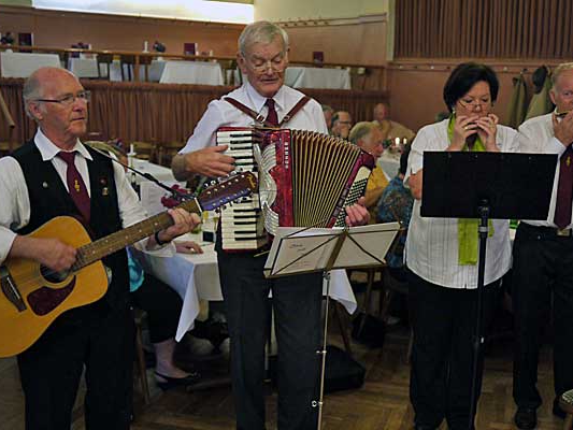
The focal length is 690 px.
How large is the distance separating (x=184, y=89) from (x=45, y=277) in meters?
8.15

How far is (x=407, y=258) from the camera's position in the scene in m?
3.03

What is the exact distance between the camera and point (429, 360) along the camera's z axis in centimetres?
298

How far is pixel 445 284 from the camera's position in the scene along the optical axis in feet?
9.35

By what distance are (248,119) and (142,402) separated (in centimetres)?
187

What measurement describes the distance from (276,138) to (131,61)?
29.5 ft

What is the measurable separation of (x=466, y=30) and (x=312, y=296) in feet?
29.9

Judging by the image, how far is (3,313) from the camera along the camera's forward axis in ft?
7.51

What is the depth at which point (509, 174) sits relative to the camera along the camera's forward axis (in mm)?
2507

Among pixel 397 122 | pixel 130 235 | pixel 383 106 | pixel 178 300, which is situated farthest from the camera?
pixel 397 122

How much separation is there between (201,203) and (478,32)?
9214 millimetres

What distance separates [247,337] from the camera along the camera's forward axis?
2.60m

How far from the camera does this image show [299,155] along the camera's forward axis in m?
2.29

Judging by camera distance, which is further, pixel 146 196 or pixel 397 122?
pixel 397 122

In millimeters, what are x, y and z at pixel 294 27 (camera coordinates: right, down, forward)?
(157, -3866, 14184)

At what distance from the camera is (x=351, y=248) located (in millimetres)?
2300

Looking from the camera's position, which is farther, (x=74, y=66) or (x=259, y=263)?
(x=74, y=66)

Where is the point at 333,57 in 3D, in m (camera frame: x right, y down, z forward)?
(0.92, -3.05, 13.30)

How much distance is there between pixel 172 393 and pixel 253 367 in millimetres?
1317

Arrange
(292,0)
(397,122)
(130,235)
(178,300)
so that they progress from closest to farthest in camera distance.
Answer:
(130,235) < (178,300) < (397,122) < (292,0)

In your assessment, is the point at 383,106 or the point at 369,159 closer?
the point at 369,159

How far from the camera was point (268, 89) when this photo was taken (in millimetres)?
2481

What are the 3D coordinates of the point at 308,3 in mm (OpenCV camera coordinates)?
(432, -4234, 13782)
